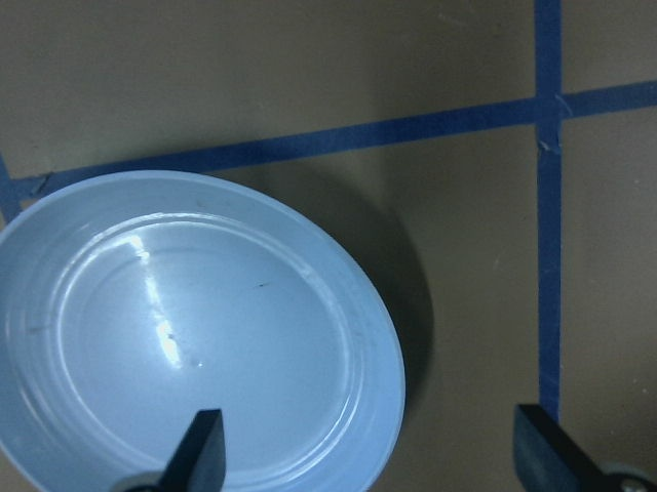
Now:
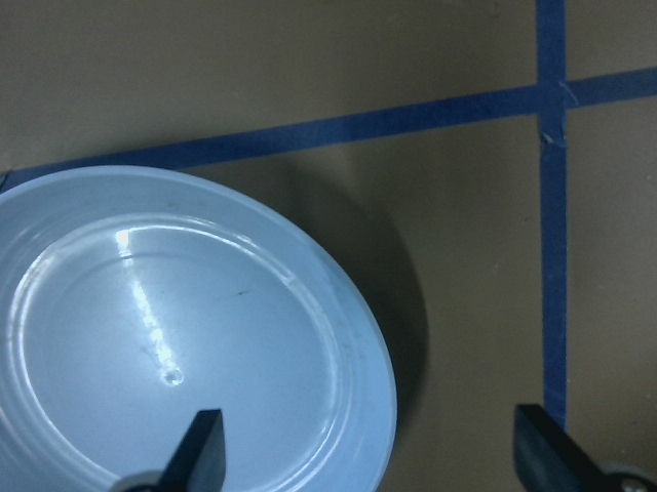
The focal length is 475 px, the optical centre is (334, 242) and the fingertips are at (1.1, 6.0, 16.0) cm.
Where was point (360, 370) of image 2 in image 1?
[371, 356]
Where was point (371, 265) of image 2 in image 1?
[382, 260]
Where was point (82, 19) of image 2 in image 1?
[119, 35]
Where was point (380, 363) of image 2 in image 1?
[390, 349]
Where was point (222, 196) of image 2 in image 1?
[246, 196]
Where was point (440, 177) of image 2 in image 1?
[447, 180]
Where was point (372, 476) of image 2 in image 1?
[381, 453]
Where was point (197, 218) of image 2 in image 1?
[223, 217]
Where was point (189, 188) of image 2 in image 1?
[215, 189]
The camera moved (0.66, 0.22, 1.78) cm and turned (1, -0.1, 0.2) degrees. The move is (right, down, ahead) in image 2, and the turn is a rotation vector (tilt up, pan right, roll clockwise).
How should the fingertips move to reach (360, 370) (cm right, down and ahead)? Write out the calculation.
Same point in image 1: (371, 356)
Lens distortion: small
With the camera's turn undone = (371, 356) rotated by (-1, 0.1, -0.2) degrees = (372, 365)
Parallax in x = 372 - 360 = 12 px
Pixels from centre = 372 - 334 = 38 px
Depth = (focal length · move right - pixels from centre · move ahead) / parallax = (475 · 0.66 - 38 · 1.78) / 12 = (313.5 - 67.64) / 12 = 245.86 / 12 = 20.5 cm
Right of the camera = (x - centre x) · depth / focal length = (360 - 334) · 20.5 / 475 = 1.1 cm
Down from the camera = (y - centre y) · depth / focal length = (370 - 242) · 20.5 / 475 = 5.5 cm
Offset = (right, down, depth) - fingertips = (1.1, 5.5, 20.5) - (1.1, 6.0, 16.0) = (0.0, -0.5, 4.5) cm
Is that point where the fingertips would close? no
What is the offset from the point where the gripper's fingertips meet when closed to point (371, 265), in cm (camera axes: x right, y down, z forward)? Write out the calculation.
Same point in image 1: (382, 260)
Lens distortion: small
With the camera's turn undone = (382, 260) rotated by (-1, 0.1, -0.2) degrees = (383, 268)
Parallax in x = 383 - 371 = 12 px
Pixels from centre = 383 - 334 = 49 px
Depth = (focal length · move right - pixels from centre · move ahead) / parallax = (475 · 0.66 - 49 · 1.78) / 12 = (313.5 - 87.22) / 12 = 226.28 / 12 = 18.9 cm
Right of the camera = (x - centre x) · depth / focal length = (371 - 334) · 18.9 / 475 = 1.5 cm
Down from the camera = (y - centre y) · depth / focal length = (265 - 242) · 18.9 / 475 = 0.9 cm
Offset = (right, down, depth) - fingertips = (1.5, 0.9, 18.9) - (1.1, 6.0, 16.0) = (0.4, -5.1, 2.9) cm
Is that point where the fingertips would close? no
